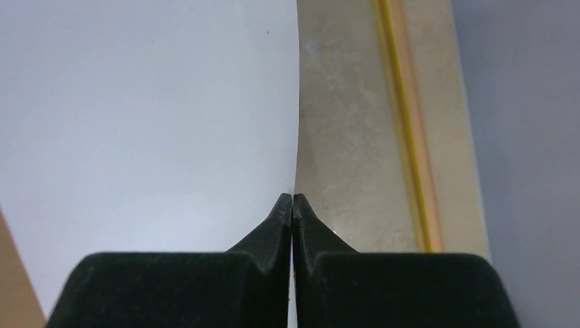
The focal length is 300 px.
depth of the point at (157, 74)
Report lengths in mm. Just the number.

259

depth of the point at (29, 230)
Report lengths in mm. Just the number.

255

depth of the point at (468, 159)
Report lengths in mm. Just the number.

332

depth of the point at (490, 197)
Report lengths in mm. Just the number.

353

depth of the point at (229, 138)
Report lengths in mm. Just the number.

275

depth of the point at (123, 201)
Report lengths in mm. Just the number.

264

